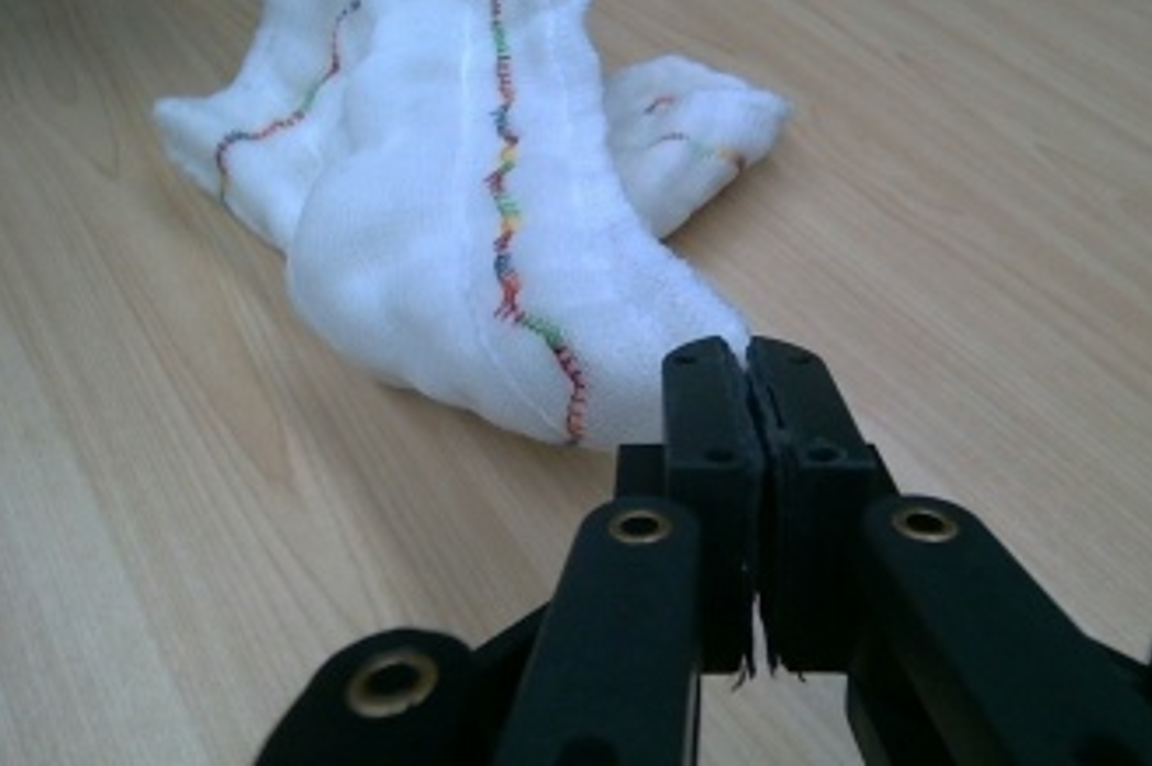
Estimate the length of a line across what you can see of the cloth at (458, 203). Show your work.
Real span ~ 10.0 cm
Edge pixels: (338, 347), (590, 47)
Span in the image = sqrt((590 - 338)**2 + (347 - 47)**2) = 392 px
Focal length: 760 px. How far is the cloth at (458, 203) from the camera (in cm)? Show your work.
Depth = focal length * real span / span in the image = 760 * 10.0 / 392 = 19.4 cm
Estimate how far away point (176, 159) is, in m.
0.25
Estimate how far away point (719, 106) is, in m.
0.26
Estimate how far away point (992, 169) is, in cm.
29.7
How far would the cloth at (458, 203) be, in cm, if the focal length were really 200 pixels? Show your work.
Depth = focal length * real span / span in the image = 200 * 10.0 / 392 = 5.1 cm
